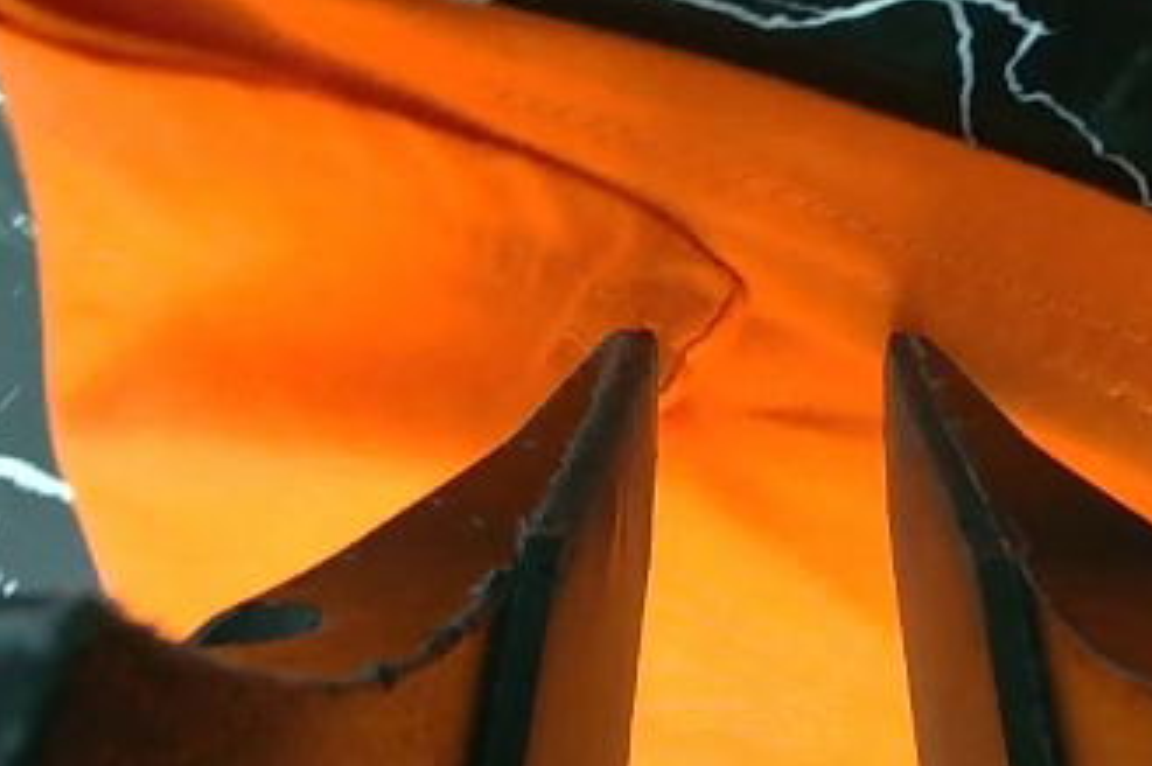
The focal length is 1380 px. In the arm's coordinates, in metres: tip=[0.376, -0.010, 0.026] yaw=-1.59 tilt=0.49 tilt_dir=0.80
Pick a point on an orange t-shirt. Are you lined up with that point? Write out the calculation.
Orange t-shirt: pixel (344, 211)
Spot straight below the gripper: (796, 327)
Offset right in the picture ≈ -0.057 m
Offset up in the picture ≈ 0.005 m
Picture right, in the arm's axes = (cos(yaw), sin(yaw)) = (cos(-1.59), sin(-1.59)) = (-0.019, -1.000)
Picture up, in the arm's axes = (-sin(yaw), cos(yaw)) = (1.000, -0.019)
Move = offset right × picture right + offset up × picture up = -0.057 × (-0.019, -1.000) + 0.005 × (1.000, -0.019) = (0.006, 0.057) m
New position = tip + move = (0.376, -0.010) + (0.006, 0.057) = (0.382, 0.047) m
Length of the move = √(0.006² + 0.057²) = 0.057 m
Lined up (within 0.02 m)? 0.057 ≥ 0.02, so no
